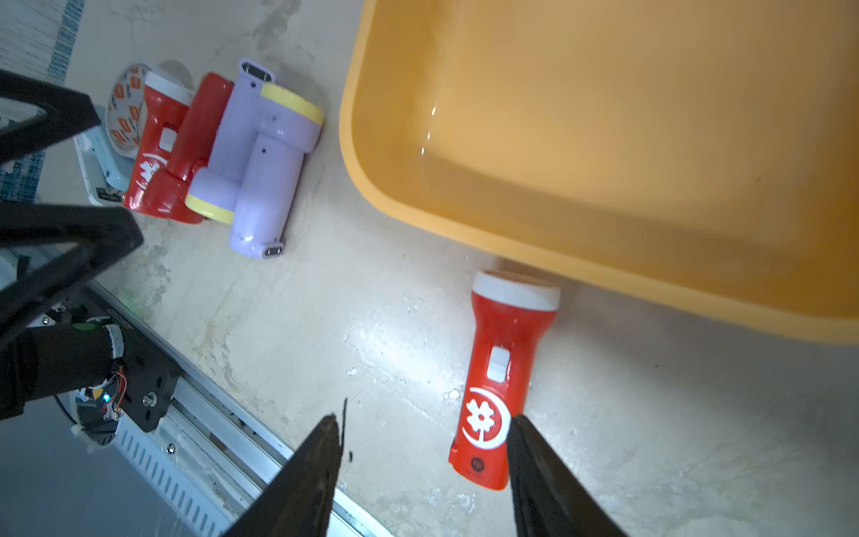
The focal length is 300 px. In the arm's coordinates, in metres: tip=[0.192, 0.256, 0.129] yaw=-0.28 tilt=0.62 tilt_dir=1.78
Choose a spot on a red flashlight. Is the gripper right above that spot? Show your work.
Red flashlight: pixel (514, 300)
Spot straight below the gripper: (473, 370)
Error right in the picture ≈ 0.024 m
Error up in the picture ≈ 0.038 m
Picture right, in the arm's axes = (cos(yaw), sin(yaw)) = (cos(-0.28), sin(-0.28)) = (0.961, -0.276)
Picture up, in the arm's axes = (-sin(yaw), cos(yaw)) = (0.276, 0.961)
Move = error right * picture right + error up * picture up = 0.024 * (0.961, -0.276) + 0.038 * (0.276, 0.961) = (0.034, 0.030) m
Goal = tip + move = (0.192, 0.256) + (0.034, 0.030) = (0.226, 0.286) m
Length of the move = sqrt(0.034^2 + 0.030^2) = 0.045 m
Lined up (within 0.02 m)? 0.045 >= 0.02, so no
